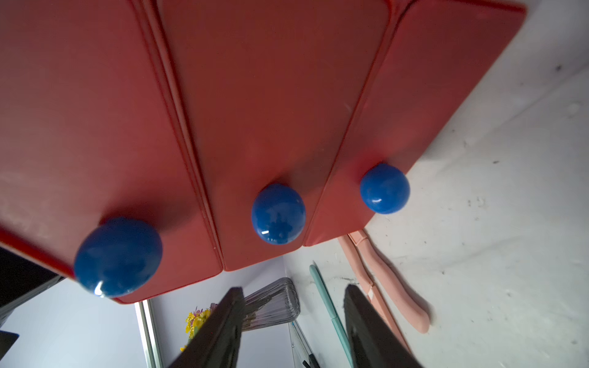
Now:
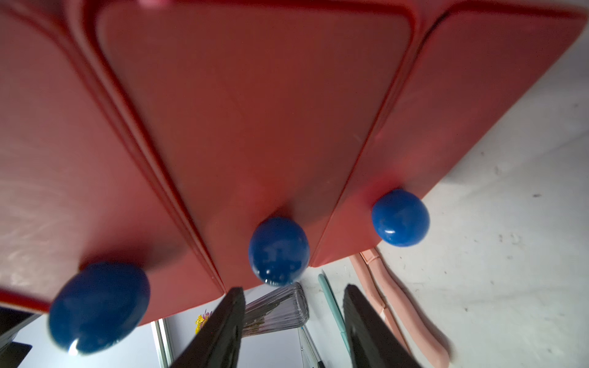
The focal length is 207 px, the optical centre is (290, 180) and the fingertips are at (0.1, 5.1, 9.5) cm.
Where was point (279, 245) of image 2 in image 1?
[280, 207]
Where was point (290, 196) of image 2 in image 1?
[289, 163]
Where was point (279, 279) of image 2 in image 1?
[279, 237]
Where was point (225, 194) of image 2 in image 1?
[233, 155]
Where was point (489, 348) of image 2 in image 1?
[461, 303]
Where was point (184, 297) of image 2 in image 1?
[188, 267]
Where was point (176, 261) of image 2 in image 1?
[185, 224]
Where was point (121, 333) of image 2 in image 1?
[136, 281]
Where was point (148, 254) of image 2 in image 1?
[160, 213]
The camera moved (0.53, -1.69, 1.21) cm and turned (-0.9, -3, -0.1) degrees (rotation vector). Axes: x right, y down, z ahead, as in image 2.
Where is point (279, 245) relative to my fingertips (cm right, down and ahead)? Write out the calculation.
In image 1: (280, 207)
Lens distortion: small
Without the rotation = (280, 207) rotated by (0.9, 3, 0.1) degrees = (291, 204)
Shift in y = 204 - 245 = -41 px
Pixels from centre = 204 - 180 = 24 px
Depth = (focal length * move down - pixels from centre * move ahead) / shift = (207 * (-1.69) - 24 * 1.21) / (-41) = (-349.83 - 29.04) / (-41) = -378.87 / (-41) = 9.2 cm
Right of the camera ≈ -0.5 cm
Down from the camera ≈ 2.7 cm
From the fingertips = (right, down, depth) - fingertips = (-0.5, 2.7, 9.2) - (0.1, 5.1, 9.5) = (-0.6, -2.4, -0.3) cm
Between the fingers? no
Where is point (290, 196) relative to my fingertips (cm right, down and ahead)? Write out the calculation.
In image 1: (289, 163)
Lens distortion: small
Without the rotation = (289, 163) rotated by (0.9, 3, 0.1) degrees = (300, 160)
Shift in y = 160 - 196 = -36 px
Pixels from centre = 160 - 180 = -20 px
Depth = (focal length * move down - pixels from centre * move ahead) / shift = (207 * (-1.69) - (-20) * 1.21) / (-36) = (-349.83 - (-24.2)) / (-36) = -325.63 / (-36) = 9.0 cm
Right of the camera = (x - centre x) * depth / focal length = (290 - 290) * 9.0 / 207 = 0.0 cm
Down from the camera = (y - centre y) * depth / focal length = (196 - 180) * 9.0 / 207 = 0.7 cm
From the fingertips = (right, down, depth) - fingertips = (0.0, 0.7, 9.0) - (0.1, 5.1, 9.5) = (-0.1, -4.4, -0.5) cm
Between the fingers? no
